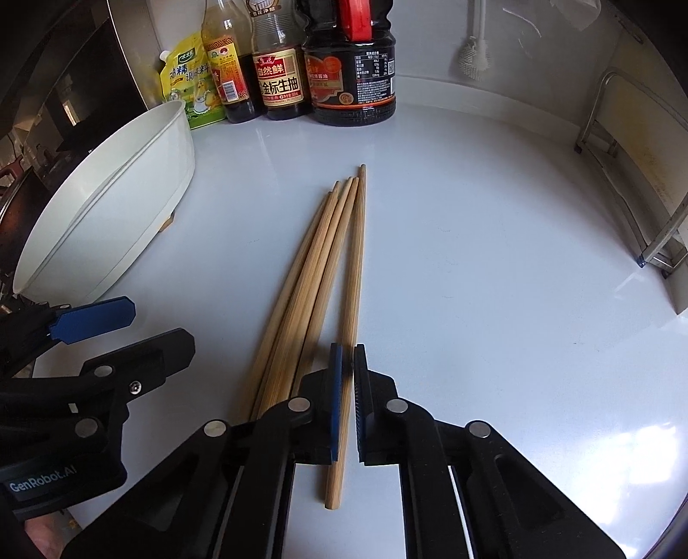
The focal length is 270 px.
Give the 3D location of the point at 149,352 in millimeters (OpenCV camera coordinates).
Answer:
(-76, 23, 80)

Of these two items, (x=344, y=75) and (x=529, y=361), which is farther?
(x=344, y=75)

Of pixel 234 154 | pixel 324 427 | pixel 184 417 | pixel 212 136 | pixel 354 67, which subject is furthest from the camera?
pixel 212 136

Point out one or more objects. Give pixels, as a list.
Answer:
- white brush (473, 52)
- basin (107, 207)

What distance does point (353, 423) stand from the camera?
11.6 cm

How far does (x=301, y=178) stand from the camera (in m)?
0.209

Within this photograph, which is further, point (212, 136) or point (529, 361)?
point (212, 136)

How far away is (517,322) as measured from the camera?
134 mm

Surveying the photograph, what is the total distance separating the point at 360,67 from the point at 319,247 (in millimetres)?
195

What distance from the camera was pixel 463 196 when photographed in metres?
0.186

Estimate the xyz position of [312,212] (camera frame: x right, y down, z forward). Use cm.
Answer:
(-2.5, -5.9, 18.7)

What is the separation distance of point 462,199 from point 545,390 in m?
0.150

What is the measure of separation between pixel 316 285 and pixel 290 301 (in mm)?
17

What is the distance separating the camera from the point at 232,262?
0.560ft

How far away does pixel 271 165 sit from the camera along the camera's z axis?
225 mm

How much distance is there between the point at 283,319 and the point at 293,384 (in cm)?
3.7

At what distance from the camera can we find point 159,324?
0.151 meters

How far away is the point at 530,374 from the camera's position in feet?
0.387
